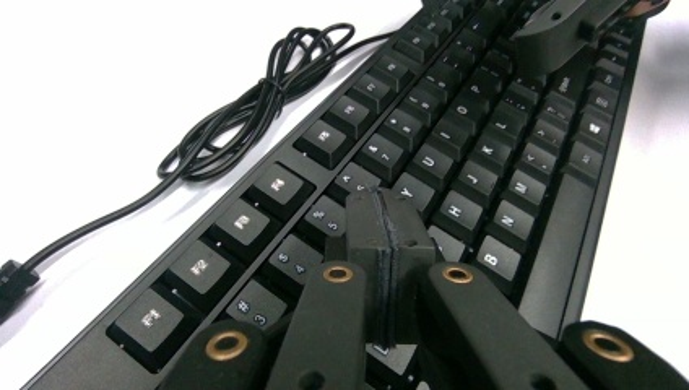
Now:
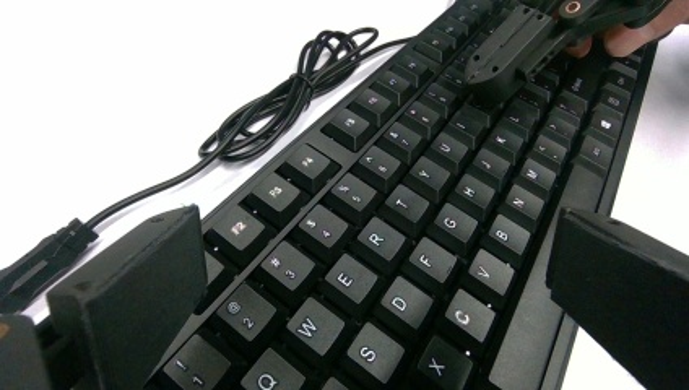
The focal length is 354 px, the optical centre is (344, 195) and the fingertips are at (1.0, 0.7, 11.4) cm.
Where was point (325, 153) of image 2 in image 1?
[298, 173]
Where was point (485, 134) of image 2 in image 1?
[470, 143]
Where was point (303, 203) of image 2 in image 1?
[273, 234]
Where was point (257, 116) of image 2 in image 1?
[223, 127]
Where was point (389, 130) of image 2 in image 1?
[367, 143]
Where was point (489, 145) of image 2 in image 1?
[476, 156]
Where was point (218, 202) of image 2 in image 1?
[175, 238]
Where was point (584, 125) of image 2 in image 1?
[572, 130]
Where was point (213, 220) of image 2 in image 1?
[170, 259]
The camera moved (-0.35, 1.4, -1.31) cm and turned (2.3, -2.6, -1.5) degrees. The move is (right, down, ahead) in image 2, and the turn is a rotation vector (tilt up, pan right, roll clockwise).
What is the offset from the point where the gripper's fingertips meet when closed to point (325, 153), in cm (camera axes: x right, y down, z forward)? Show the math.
Match in image 1: (298, 173)
Lens distortion: small
Corrected for the turn = (298, 173) rotated by (-2.3, 2.6, 1.5) degrees = (315, 186)
Shift in y = 186 − 153 = 33 px
Pixels from centre = 186 − 195 = -9 px
Depth = (focal length × move down − pixels from centre × move ahead) ÷ shift = (354 × 1.4 − (-9) × (-1.31)) ÷ 33 = (495.6 − 11.79) ÷ 33 = 483.81 ÷ 33 = 14.7 cm
Right of the camera = (x − centre x) × depth ÷ focal length = (325 − 344) × 14.7 ÷ 354 = -0.8 cm
Down from the camera = (y − centre y) × depth ÷ focal length = (153 − 195) × 14.7 ÷ 354 = -1.7 cm
From the fingertips = (right, down, depth) − fingertips = (-0.8, -1.7, 14.7) − (1.0, 0.7, 11.4) = (-1.8, -2.4, 3.3) cm
Is that point where the fingertips would close? no
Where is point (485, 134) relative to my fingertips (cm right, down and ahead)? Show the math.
Match in image 1: (470, 143)
Lens distortion: small
Corrected for the turn = (470, 143) rotated by (-2.3, 2.6, 1.5) degrees = (489, 160)
Shift in y = 160 − 134 = 26 px
Pixels from centre = 160 − 195 = -35 px
Depth = (focal length × move down − pixels from centre × move ahead) ÷ shift = (354 × 1.4 − (-35) × (-1.31)) ÷ 26 = (495.6 − 45.85) ÷ 26 = 449.75 ÷ 26 = 17.3 cm
Right of the camera = (x − centre x) × depth ÷ focal length = (485 − 344) × 17.3 ÷ 354 = 6.9 cm
Down from the camera = (y − centre y) × depth ÷ focal length = (134 − 195) × 17.3 ÷ 354 = -3.0 cm
From the fingertips = (right, down, depth) − fingertips = (6.9, -3.0, 17.3) − (1.0, 0.7, 11.4) = (5.9, -3.7, 5.9) cm
Is that point where the fingertips would close? no
